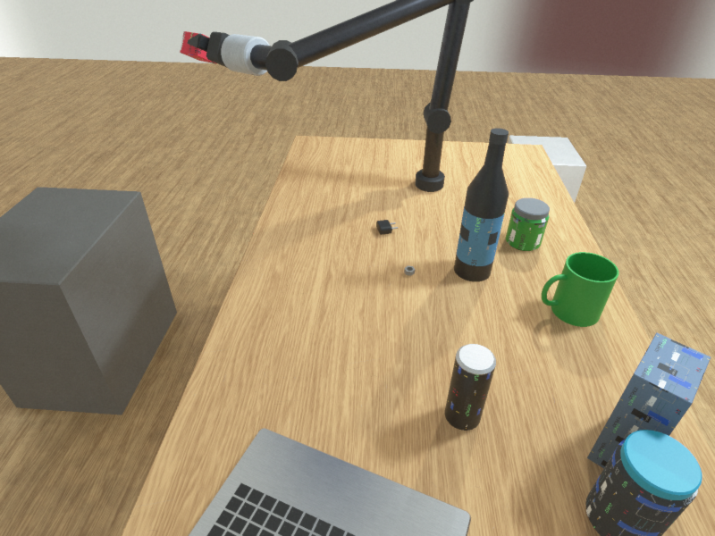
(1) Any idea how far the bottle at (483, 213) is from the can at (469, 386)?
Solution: Approximately 0.359 m.
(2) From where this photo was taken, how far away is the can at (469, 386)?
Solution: Its depth is about 0.641 m.
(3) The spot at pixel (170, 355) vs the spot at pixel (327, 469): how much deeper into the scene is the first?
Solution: Around 1.211 m deeper.
